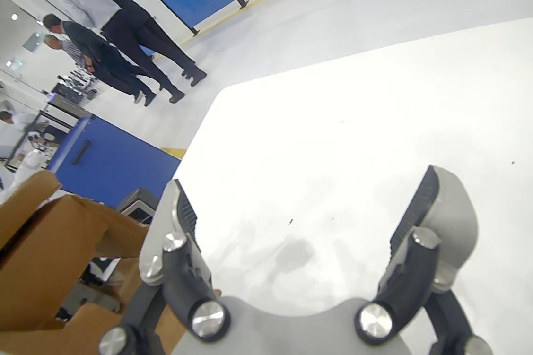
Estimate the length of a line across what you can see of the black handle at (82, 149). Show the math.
Real size ≈ 14.9 cm
Edges: (73, 165), (89, 140)
Size in the image = sqrt((89 - 73)^2 + (165 - 140)^2) = 30 px
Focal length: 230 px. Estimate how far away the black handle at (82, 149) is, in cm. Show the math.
Distance from the camera = focal length * real size / size in the image = 230 * 14.9 / 30 = 114.2 cm
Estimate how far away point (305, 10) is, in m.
2.27
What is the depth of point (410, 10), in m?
1.46
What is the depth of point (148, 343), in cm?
6.7
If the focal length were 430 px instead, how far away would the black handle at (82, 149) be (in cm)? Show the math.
Distance from the camera = focal length * real size / size in the image = 430 * 14.9 / 30 = 213.6 cm
